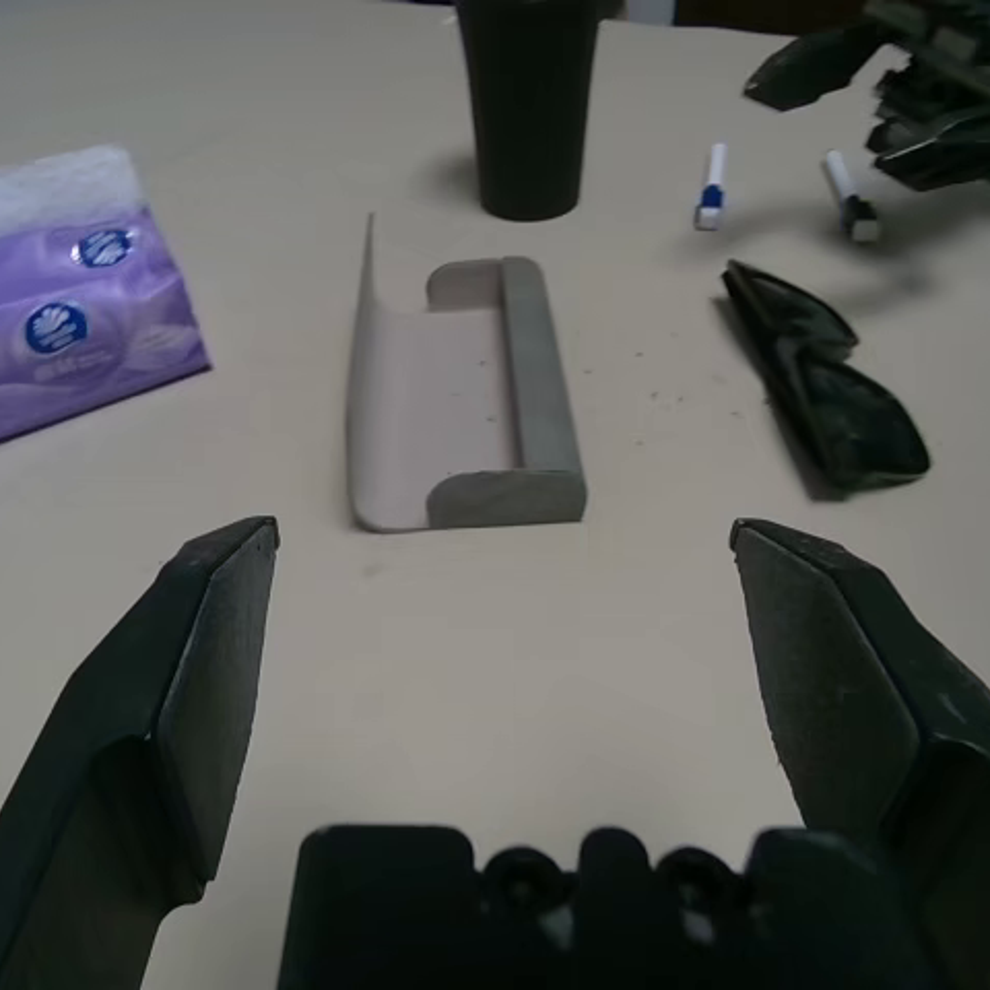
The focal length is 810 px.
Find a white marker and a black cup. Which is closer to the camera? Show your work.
White marker: at (710, 201), depth ≈ 44.8 cm
Black cup: at (526, 46), depth ≈ 39.7 cm
Comparison: 39.7 < 44.8
Closer to the camera: black cup
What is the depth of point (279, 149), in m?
0.581
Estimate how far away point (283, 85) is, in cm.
69.3
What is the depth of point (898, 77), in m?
0.357
